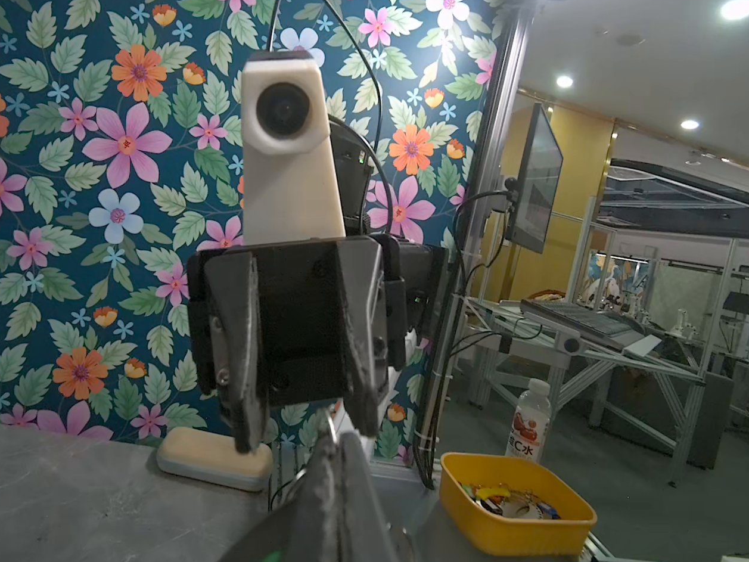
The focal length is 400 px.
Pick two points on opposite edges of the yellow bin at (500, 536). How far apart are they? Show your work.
True size ≈ 25.2 cm
Edge pixels: (441, 501), (595, 512)
Size in pixels = sqrt((595 - 441)^2 + (512 - 501)^2) = 154 px
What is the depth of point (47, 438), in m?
0.62
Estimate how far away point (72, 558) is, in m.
0.45
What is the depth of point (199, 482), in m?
0.61
